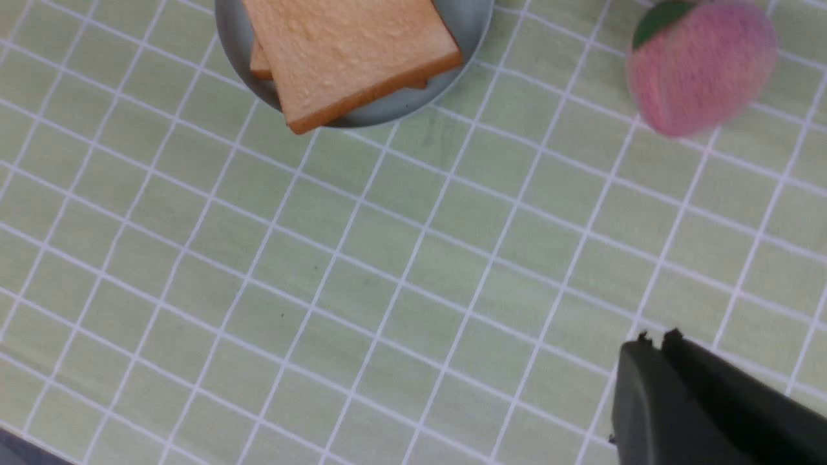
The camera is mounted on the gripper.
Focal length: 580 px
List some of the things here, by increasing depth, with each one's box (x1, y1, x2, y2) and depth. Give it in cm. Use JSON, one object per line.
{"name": "pink peach", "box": [627, 0, 777, 137], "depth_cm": 31.6}
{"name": "bread slice", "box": [242, 0, 463, 134], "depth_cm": 37.3}
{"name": "gray plate", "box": [215, 0, 494, 128], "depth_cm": 39.3}
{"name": "bread slice", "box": [250, 36, 428, 90], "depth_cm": 39.4}

